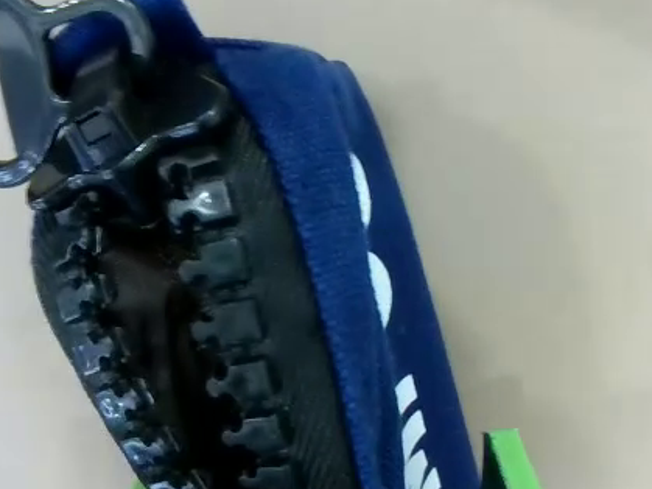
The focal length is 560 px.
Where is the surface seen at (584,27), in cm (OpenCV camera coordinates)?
(8.1, -7.1, 15.8)

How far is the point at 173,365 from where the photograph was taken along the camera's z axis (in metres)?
0.078

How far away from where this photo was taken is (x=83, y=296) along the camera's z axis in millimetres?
77

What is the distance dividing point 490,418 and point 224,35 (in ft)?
0.490

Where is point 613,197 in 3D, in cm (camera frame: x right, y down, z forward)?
(9.4, -1.7, 16.8)

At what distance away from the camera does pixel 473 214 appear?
0.551 ft

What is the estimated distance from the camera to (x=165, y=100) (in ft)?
0.256

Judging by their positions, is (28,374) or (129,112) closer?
(129,112)

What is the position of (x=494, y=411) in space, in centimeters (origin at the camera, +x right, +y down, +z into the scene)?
(5.7, 5.6, 17.9)

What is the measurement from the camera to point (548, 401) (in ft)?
0.588

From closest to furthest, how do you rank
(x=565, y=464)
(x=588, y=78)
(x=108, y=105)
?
(x=108, y=105)
(x=588, y=78)
(x=565, y=464)

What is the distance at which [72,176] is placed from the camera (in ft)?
0.249

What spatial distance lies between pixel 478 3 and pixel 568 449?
0.155 meters

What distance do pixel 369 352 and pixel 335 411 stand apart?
0.034 ft

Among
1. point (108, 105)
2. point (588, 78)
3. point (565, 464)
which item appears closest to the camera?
point (108, 105)

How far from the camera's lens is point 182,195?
2.96 inches

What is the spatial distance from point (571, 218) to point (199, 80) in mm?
132

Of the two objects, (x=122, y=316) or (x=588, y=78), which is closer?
(x=122, y=316)

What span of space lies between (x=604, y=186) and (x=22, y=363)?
8.02 inches

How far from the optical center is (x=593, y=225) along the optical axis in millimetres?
169

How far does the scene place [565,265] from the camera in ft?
0.562

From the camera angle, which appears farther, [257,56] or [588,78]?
[588,78]

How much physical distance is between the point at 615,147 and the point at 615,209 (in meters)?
0.020
